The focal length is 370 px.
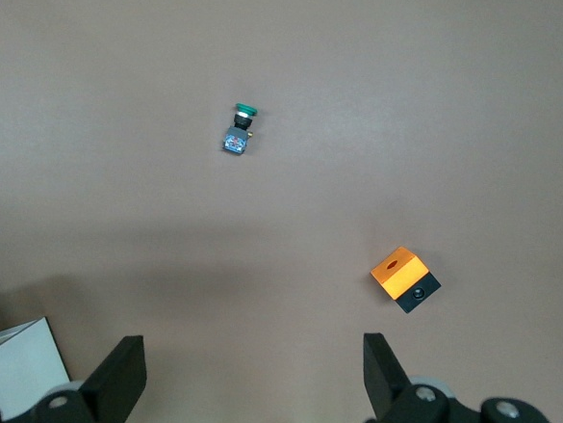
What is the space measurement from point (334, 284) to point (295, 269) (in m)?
0.074

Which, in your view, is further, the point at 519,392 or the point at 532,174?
the point at 519,392

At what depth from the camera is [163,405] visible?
2.280ft

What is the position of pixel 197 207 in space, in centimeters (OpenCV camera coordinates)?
(-14.6, -0.7, 64.9)

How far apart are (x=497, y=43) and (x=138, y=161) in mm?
639

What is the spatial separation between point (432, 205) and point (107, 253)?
57.9cm

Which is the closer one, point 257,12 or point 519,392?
point 257,12

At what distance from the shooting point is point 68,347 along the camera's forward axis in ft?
2.225

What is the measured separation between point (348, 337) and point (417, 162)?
0.335 meters

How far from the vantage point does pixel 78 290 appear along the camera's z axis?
2.184ft

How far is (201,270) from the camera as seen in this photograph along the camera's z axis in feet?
2.175

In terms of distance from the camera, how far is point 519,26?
612mm

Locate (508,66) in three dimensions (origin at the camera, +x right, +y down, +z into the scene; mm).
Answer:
(382, -243, 620)

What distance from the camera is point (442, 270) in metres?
0.665

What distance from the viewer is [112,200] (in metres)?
0.647

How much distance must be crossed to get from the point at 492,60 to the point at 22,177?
830mm

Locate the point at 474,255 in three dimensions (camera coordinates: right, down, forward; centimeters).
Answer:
(34.3, 7.9, 66.2)

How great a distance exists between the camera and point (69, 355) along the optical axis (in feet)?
2.231

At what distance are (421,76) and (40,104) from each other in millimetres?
648

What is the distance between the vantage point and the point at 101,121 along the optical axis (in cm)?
63.0
